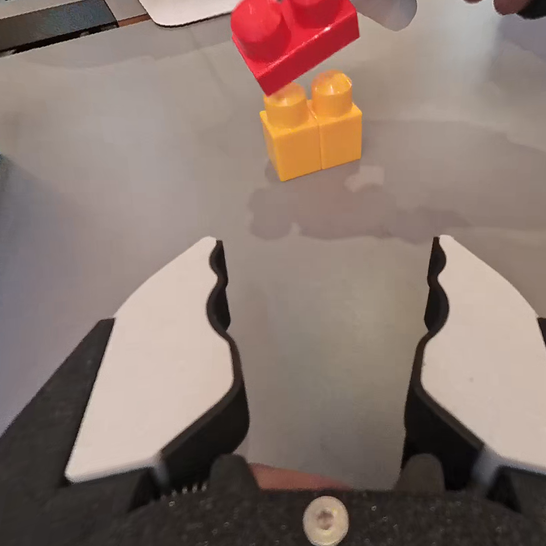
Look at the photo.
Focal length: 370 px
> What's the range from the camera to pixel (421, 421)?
Approximately 6.9 cm.
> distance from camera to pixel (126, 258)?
Approximately 24.9 cm.
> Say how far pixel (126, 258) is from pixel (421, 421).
Approximately 21.8 cm.
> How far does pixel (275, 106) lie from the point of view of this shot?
Approximately 22.8 cm.
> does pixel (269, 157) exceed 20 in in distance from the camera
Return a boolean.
False
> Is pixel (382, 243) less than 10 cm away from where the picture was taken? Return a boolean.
False
